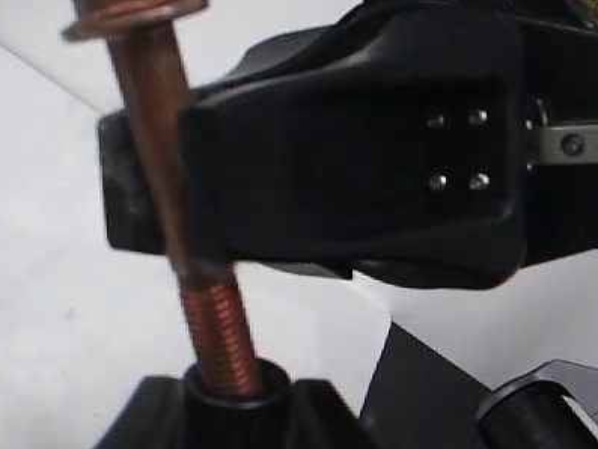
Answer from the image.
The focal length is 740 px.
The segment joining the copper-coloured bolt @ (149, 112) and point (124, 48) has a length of 0.9 centimeters.
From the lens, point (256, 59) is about 15.2 centimeters away.
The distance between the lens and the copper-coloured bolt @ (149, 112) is 10.0 centimeters.
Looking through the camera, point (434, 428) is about 71.6 centimeters away.
